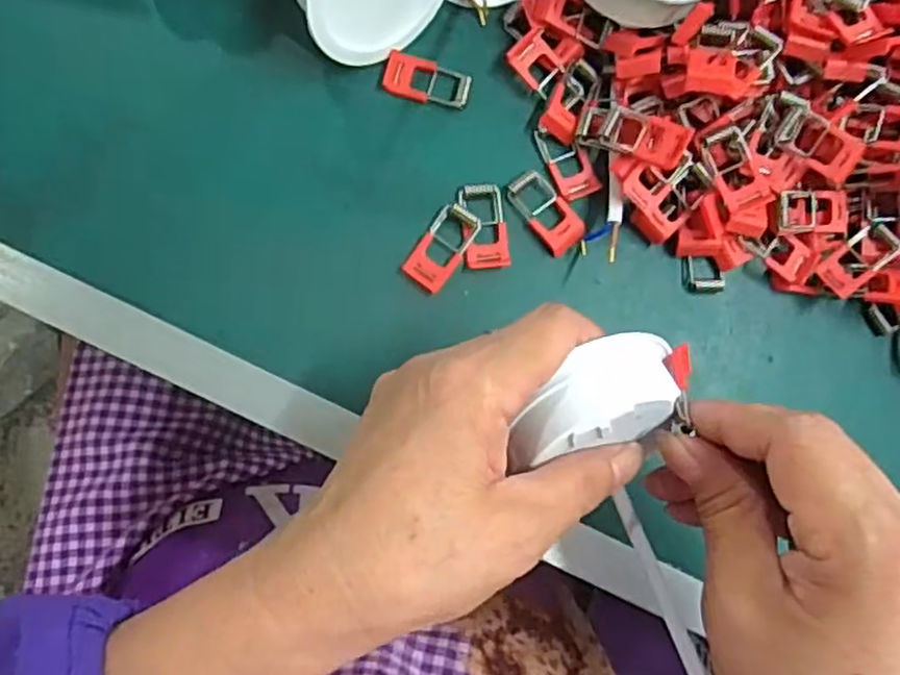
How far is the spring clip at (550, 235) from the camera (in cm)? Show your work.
Edges: (516, 177), (574, 246)
Actual size ≈ 3.8 cm
Size in pixels = √((574 - 516)² + (246 - 177)²) = 90 px
Focal length ≈ 740 px
Depth = focal length · actual size / size in pixels = 740 · 3.8 / 90 = 31.2 cm
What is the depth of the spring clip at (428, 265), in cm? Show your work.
Edges: (468, 210), (416, 285)
Actual size ≈ 3.8 cm
Size in pixels = √((468 - 416)² + (285 - 210)²) = 91 px
Depth = focal length · actual size / size in pixels = 740 · 3.8 / 91 = 30.9 cm
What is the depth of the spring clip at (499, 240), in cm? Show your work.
Edges: (478, 183), (489, 269)
Actual size ≈ 3.6 cm
Size in pixels = √((489 - 478)² + (269 - 183)²) = 87 px
Depth = focal length · actual size / size in pixels = 740 · 3.6 / 87 = 30.6 cm
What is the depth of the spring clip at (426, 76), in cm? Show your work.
Edges: (383, 69), (469, 94)
Actual size ≈ 3.9 cm
Size in pixels = √((469 - 383)² + (94 - 69)²) = 90 px
Depth = focal length · actual size / size in pixels = 740 · 3.9 / 90 = 32.1 cm
